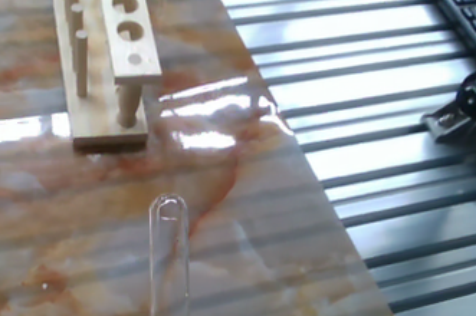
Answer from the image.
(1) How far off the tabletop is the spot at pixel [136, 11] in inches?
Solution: 3.3 inches.
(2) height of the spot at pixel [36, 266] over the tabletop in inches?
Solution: 0.0 inches.
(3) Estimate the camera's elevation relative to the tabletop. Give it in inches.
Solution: 17.1 inches.
